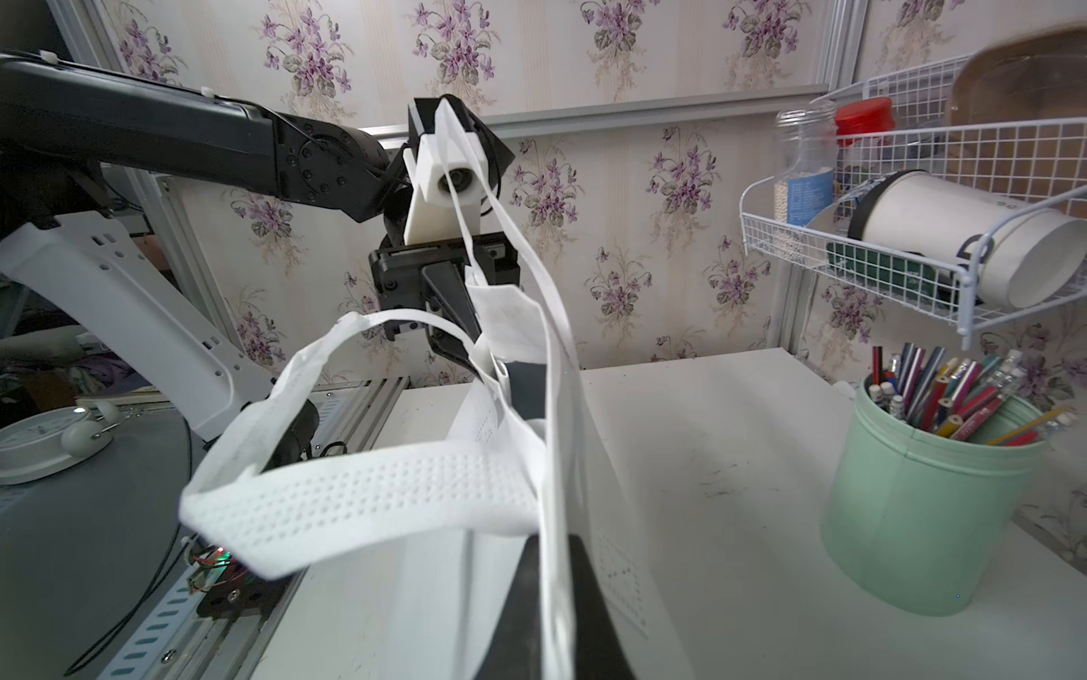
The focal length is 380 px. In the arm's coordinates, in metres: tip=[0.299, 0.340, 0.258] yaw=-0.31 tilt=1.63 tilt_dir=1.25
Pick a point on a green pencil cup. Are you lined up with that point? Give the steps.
Green pencil cup: pixel (926, 494)
Where the gripper would land if lowered vertically: (549, 555)
Gap right in the image: about 0.263 m
Gap up in the image: about 0.144 m
Image right, in the arm's axes = (cos(yaw), sin(yaw)) = (cos(-0.31), sin(-0.31)) = (0.952, -0.305)
Image up, in the arm's axes = (-sin(yaw), cos(yaw)) = (0.305, 0.952)
Move = gap right * image right + gap up * image up = 0.263 * (0.952, -0.305) + 0.144 * (0.305, 0.952) = (0.294, 0.057) m
New position = tip + move = (0.299, 0.340) + (0.294, 0.057) = (0.593, 0.397) m
Distance to move = sqrt(0.294^2 + 0.057^2) = 0.299 m
Lined up (within 0.02 m)? 0.299 >= 0.02, so no
